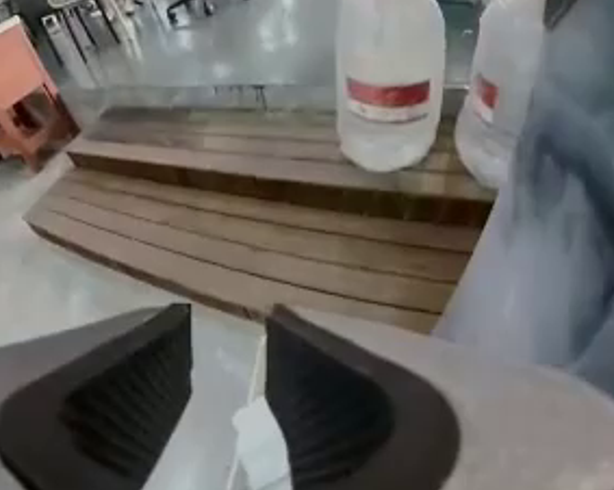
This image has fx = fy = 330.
* **measured depth of pixel x=222, y=324:** 91 cm.
* **pixel x=200, y=202 depth (from camera):** 103 cm.
* **more distant: pixel x=90, y=63 or pixel x=9, y=337:** Pixel x=90, y=63.
* **camera depth of pixel x=302, y=113:** 110 cm.
* **camera-to-pixel x=27, y=259 distance:** 105 cm.
* **pixel x=465, y=85 camera distance:** 95 cm.
